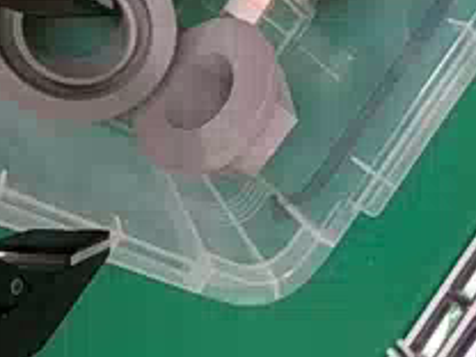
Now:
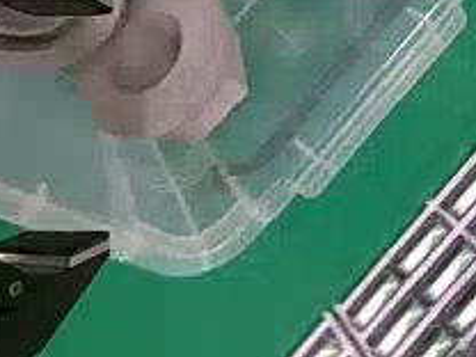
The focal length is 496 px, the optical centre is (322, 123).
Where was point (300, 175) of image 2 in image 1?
[361, 193]
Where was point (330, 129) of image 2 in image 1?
[386, 144]
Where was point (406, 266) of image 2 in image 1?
[467, 292]
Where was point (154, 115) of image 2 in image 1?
[208, 150]
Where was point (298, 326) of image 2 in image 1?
out of view
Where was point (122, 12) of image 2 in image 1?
[173, 58]
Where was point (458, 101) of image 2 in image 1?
out of view
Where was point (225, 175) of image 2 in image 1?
[285, 203]
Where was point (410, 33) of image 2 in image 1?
[454, 42]
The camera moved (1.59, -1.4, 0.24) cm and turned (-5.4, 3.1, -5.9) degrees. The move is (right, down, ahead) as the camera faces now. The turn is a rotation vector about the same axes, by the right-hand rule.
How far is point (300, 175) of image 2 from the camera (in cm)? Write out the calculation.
Same point in image 1: (361, 193)
Lens distortion: small
With the camera's turn undone = (361, 193) rotated by (5.4, -3.1, 5.9) degrees = (329, 148)
Shift in x = 329 - 300 = 29 px
Pixels from centre = 329 - 322 = 7 px
Depth = (focal length * move right - pixels from centre * move ahead) / shift = (496 * 1.59 - 7 * 0.24) / 29 = (788.64 - 1.68) / 29 = 786.96 / 29 = 27.1 cm
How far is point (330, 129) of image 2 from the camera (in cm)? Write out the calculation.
Same point in image 1: (386, 144)
Lens distortion: small
With the camera's turn undone = (386, 144) rotated by (5.4, -3.1, 5.9) degrees = (359, 102)
Shift in x = 359 - 330 = 29 px
Pixels from centre = 359 - 322 = 37 px
Depth = (focal length * move right - pixels from centre * move ahead) / shift = (496 * 1.59 - 37 * 0.24) / 29 = (788.64 - 8.88) / 29 = 779.76 / 29 = 26.9 cm
